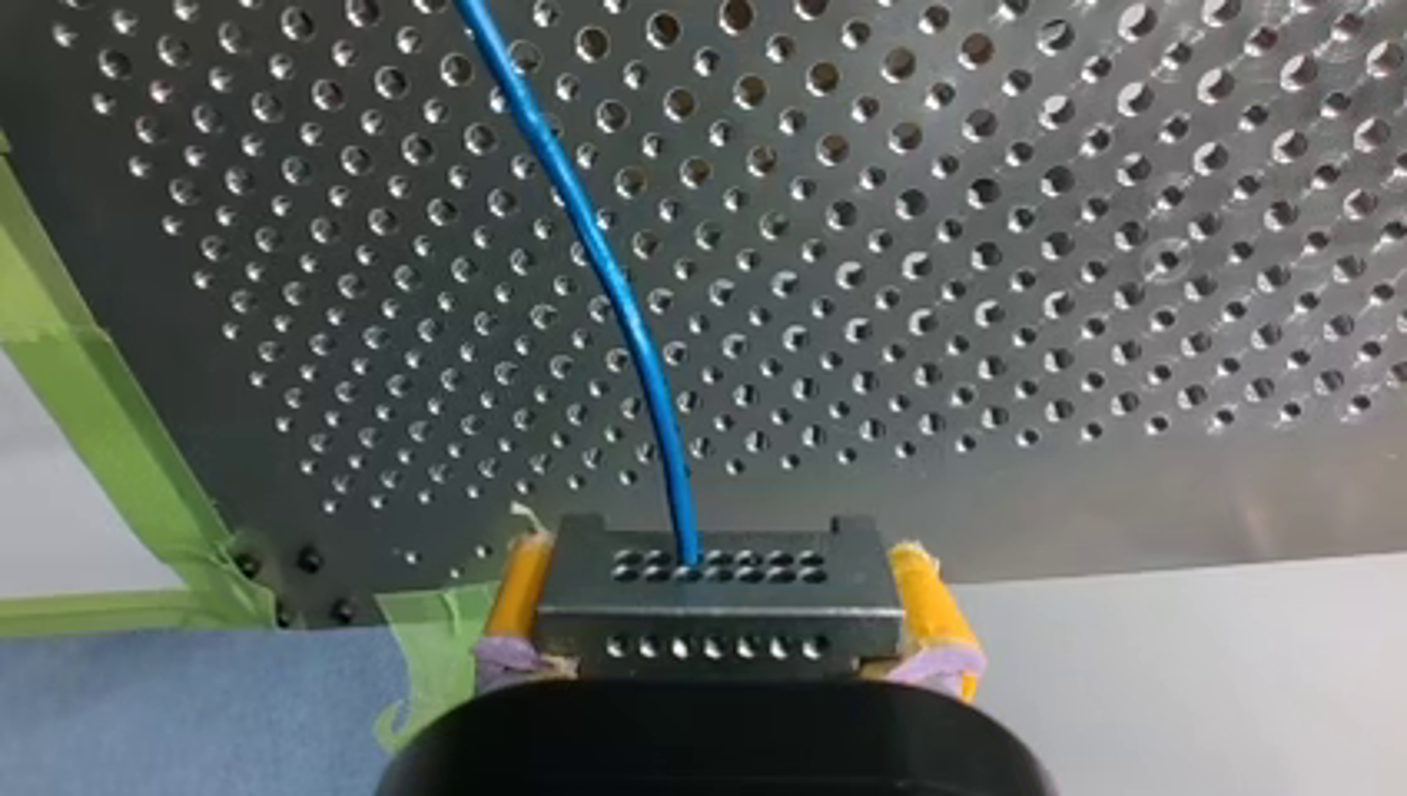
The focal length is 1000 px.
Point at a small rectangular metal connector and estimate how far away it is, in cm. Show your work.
Pixel: (784, 608)
Endpoints: (546, 595), (897, 599)
Size in pixels = √((897 - 546)² + (599 - 595)²) = 351 px
Actual size ≈ 4.2 cm
Depth = focal length × actual size / size in pixels = 1000 × 4.2 / 351 = 12.0 cm
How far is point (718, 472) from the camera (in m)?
0.36
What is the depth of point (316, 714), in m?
0.57
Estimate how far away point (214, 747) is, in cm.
56.9
